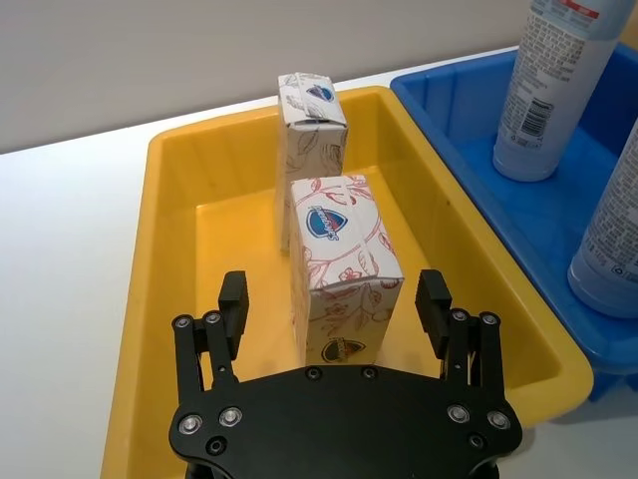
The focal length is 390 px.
1. How much distance separates the camera from the surface at [112, 391]? Measure in centimetres. Number only.
23.2
2. Tell me the distance from the viewpoint to the surface at [136, 286]. Measure in centimetres. Number only.
19.0
3. Nearer to camera: the surface at [395, 55], or the surface at [221, 20]?
surface at [221, 20]
4. How far does the camera sit from the surface at [301, 99]? Measure in centimetres. Number only.
21.6
5. How far does the camera sit from the surface at [406, 369]? Measure in centimetres. Number only.
22.1
6. What's the camera's distance to the surface at [213, 317]? Measure in centimetres. Number only.
14.7
7. What is the distance between the surface at [221, 20] and the surface at [213, 317], measured point to point? Measure in centimetres. Number only.
30.1
